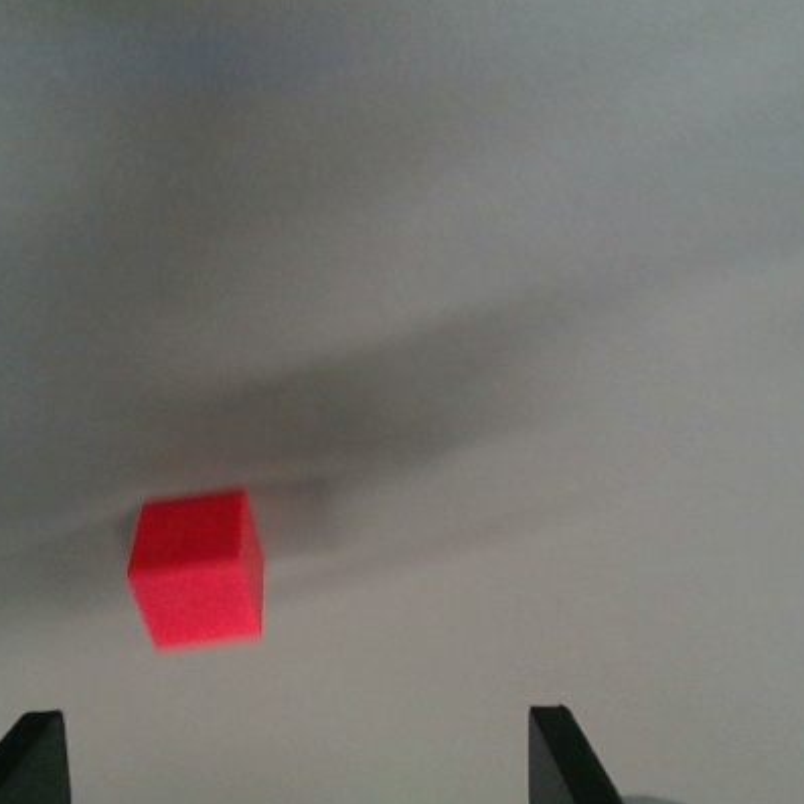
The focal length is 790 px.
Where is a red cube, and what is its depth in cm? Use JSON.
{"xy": [195, 572], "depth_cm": 24.0}
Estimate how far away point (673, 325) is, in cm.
23.9
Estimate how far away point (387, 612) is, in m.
0.306
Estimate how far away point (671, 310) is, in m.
0.236
